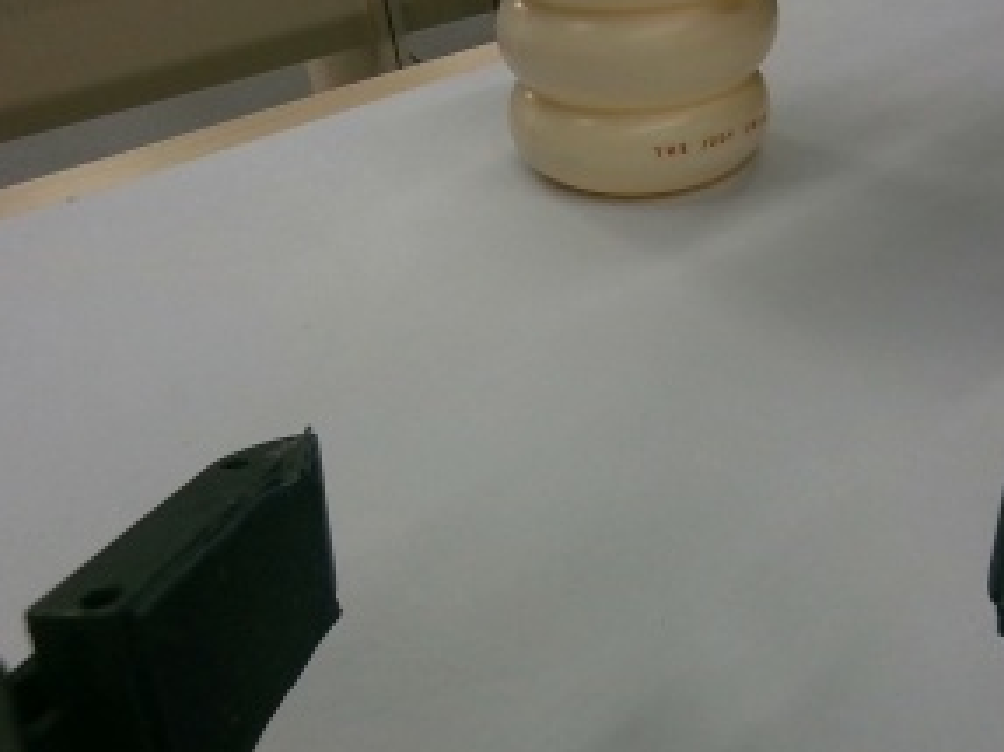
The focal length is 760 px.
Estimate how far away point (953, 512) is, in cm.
17.5
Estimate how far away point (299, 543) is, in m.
0.081
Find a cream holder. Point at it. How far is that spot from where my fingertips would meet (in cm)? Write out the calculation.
Where the fingertips would meet: at (666, 463), depth ≈ 11.4 cm
Cream holder: at (641, 89), depth ≈ 25.5 cm
Forward = object depth - fingertip depth = 25.5 - 11.4 = 14.1 cm
Right of the fingertips ≈ 0.4 cm
Down from the fingertips ≈ -11.7 cm
Total distance = sqrt(forward^2 + right^2 + down^2) = sqrt(14.1^2 + 0.4^2 + (-11.7)^2) = 18.3 cm
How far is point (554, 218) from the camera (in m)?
0.286
